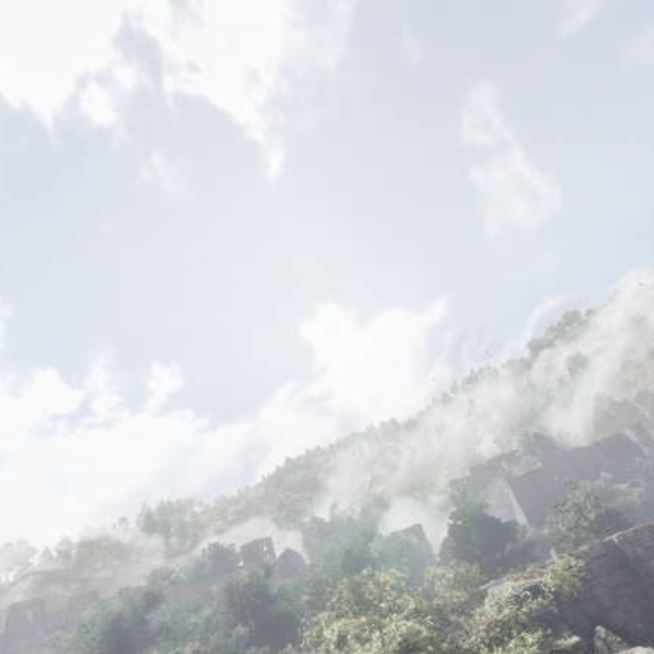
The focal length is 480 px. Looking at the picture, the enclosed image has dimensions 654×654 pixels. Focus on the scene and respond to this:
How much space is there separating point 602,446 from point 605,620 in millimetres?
63970

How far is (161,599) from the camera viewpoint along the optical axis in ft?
115

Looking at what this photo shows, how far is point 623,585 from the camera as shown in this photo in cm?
1588

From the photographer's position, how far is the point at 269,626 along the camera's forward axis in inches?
1629

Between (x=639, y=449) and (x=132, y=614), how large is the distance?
221 feet

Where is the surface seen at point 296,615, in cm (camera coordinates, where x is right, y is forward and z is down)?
(-266, 4100, 2464)

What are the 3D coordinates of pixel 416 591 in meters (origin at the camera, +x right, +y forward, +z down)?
(2.52, 13.64, 7.52)

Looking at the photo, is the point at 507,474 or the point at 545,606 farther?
the point at 507,474

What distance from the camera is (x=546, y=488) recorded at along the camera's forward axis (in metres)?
62.0

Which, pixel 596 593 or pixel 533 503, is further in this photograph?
pixel 533 503

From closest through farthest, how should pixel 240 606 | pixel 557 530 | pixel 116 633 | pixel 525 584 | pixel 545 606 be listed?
pixel 545 606, pixel 525 584, pixel 116 633, pixel 240 606, pixel 557 530

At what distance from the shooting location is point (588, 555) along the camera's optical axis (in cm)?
1642

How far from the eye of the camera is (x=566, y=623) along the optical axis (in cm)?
1197

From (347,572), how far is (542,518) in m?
29.4

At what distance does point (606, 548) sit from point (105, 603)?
32774mm

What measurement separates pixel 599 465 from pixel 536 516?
10481 mm

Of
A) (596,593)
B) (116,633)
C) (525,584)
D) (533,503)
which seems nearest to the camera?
(525,584)

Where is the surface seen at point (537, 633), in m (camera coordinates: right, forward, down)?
(4.37, 10.01, 6.39)

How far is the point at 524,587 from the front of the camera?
12.3 m

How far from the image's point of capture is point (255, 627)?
41687mm

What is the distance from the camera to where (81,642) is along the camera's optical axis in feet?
106

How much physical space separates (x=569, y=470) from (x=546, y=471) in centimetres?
284

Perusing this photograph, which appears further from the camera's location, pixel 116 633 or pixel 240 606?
pixel 240 606
